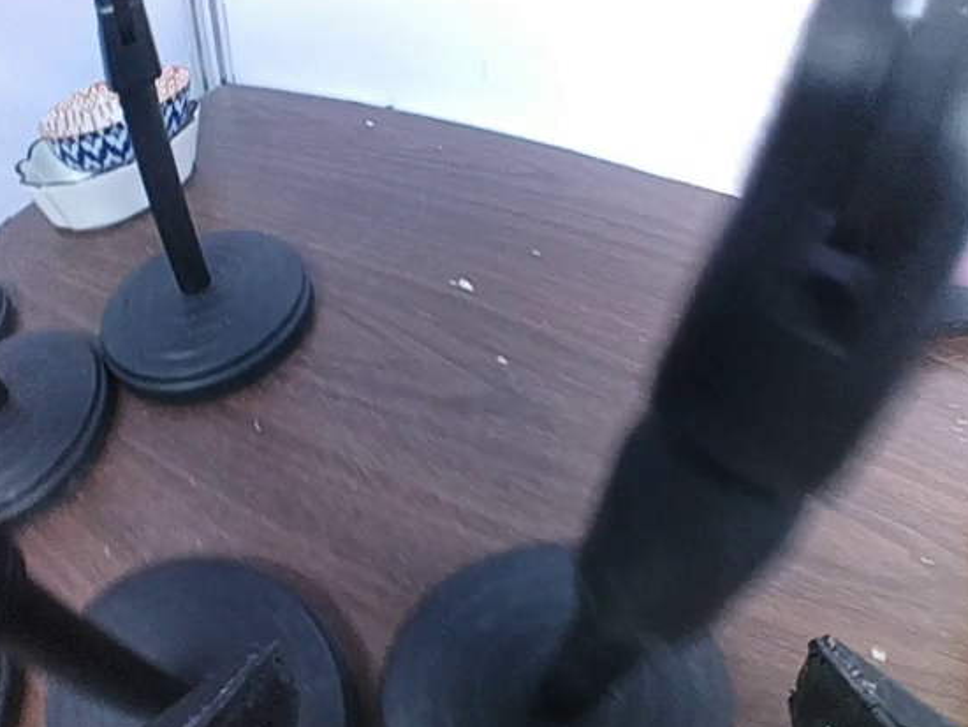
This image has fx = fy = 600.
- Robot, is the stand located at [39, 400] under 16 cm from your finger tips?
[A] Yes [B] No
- B
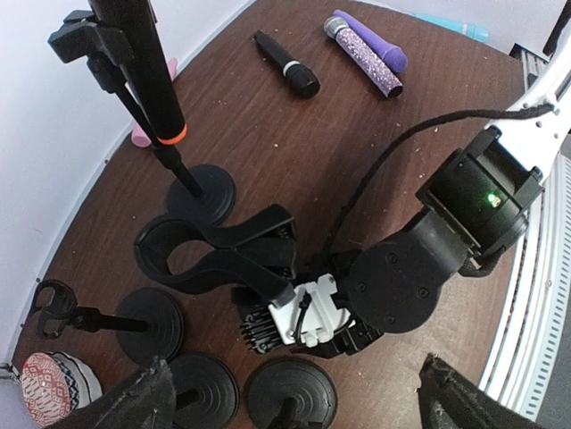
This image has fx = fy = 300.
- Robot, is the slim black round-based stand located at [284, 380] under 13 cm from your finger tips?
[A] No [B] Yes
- A
